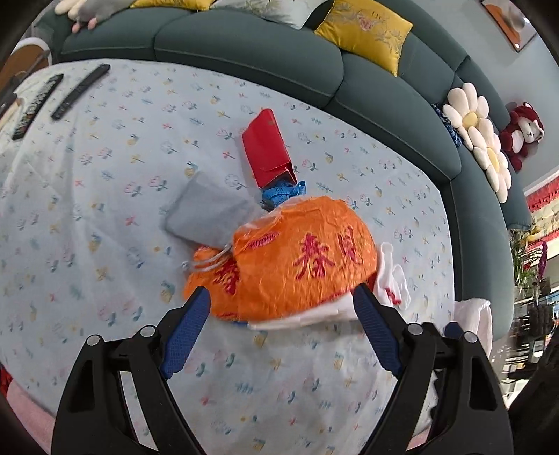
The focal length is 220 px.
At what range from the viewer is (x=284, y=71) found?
0.563 metres

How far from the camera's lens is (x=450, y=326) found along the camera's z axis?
14.4cm

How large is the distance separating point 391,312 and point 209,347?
6.33 inches

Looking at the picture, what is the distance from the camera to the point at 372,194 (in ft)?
1.013

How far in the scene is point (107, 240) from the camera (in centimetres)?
16.5

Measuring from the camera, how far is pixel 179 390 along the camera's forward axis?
14.1 centimetres

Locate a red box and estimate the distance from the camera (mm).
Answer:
(267, 151), 234 mm

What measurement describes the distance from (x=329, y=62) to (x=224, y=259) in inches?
30.06

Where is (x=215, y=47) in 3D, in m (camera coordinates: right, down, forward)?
(-0.213, -0.588, 0.496)

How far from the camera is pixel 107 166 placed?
18.7cm

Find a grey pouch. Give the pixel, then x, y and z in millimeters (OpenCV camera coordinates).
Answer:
[210,210], at (-69, -17, 204)

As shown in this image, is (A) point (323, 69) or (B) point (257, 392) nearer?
(B) point (257, 392)

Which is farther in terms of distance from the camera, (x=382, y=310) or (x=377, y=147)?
(x=377, y=147)

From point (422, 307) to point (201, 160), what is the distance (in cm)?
38.0

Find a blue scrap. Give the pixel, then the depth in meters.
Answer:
(285,191), 0.234 meters

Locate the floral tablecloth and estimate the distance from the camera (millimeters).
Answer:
[104, 182], 181 millimeters

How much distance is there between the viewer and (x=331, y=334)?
21.1 centimetres

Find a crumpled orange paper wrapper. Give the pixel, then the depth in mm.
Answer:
[300,259], 145 mm

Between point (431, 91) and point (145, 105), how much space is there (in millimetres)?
1372

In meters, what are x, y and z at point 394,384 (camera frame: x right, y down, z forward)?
(0.160, 0.220, 0.210)

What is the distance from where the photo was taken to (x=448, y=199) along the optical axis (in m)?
0.755

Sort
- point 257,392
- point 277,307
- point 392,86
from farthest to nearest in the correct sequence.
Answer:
point 392,86 > point 257,392 > point 277,307
